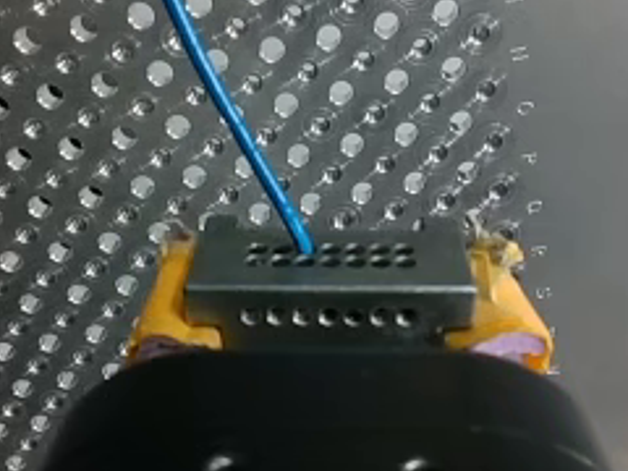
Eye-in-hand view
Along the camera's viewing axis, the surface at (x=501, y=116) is 31 centimeters out.
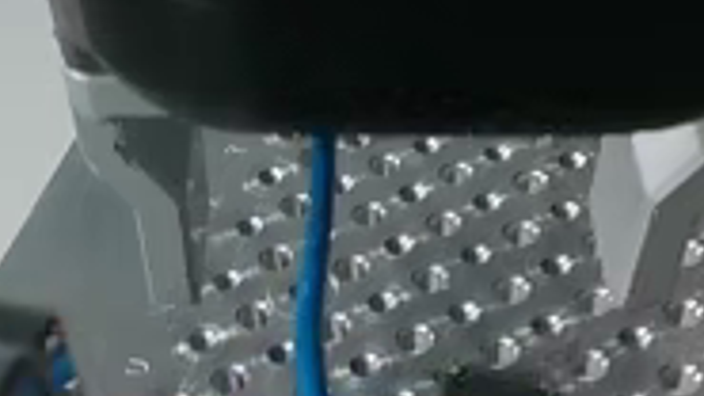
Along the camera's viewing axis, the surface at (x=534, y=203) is 30 centimeters out.
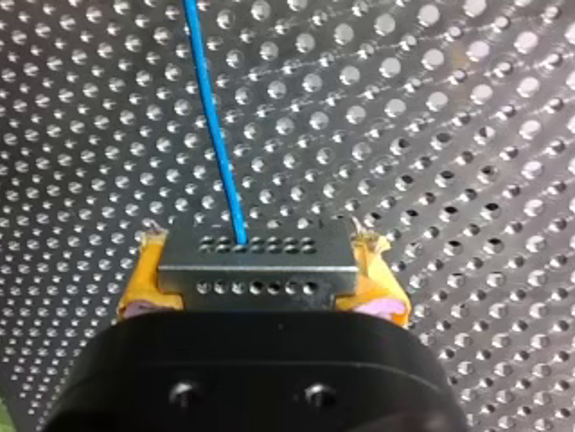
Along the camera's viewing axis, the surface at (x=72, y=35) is 32 centimeters out.
